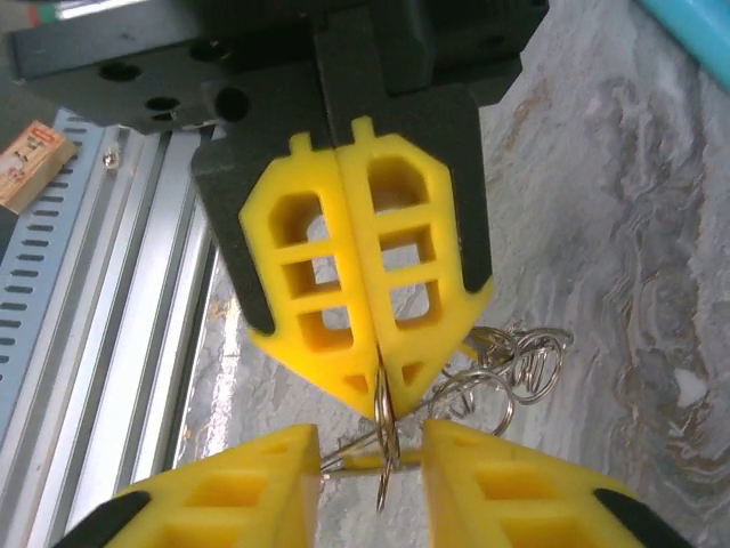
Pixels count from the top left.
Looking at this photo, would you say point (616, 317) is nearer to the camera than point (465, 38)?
no

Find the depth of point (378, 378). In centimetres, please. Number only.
9.4

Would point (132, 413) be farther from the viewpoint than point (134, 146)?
no

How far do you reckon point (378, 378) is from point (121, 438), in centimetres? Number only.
22.5

